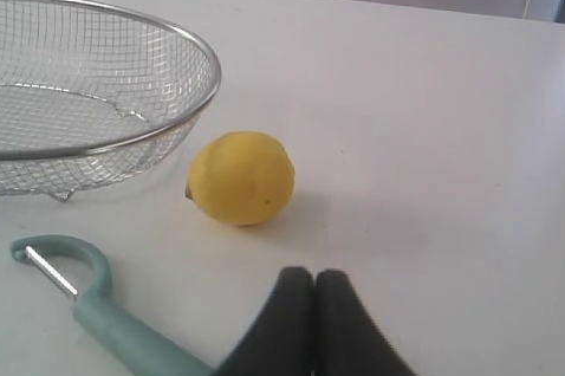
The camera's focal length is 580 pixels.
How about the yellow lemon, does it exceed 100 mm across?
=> No.
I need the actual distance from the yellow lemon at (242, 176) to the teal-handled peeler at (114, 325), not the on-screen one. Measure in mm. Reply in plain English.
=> The distance is about 105 mm.
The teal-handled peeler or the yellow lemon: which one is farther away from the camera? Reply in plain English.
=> My answer is the yellow lemon.
